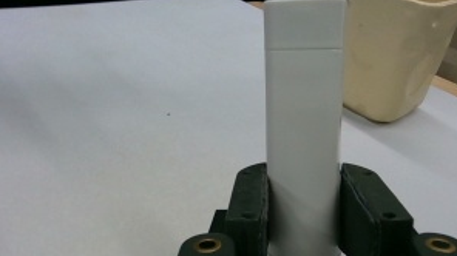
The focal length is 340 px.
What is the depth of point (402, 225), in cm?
7.1
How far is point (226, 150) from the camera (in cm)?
26.2
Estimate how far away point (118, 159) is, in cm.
23.9
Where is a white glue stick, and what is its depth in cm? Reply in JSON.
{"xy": [304, 20], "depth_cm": 6.8}
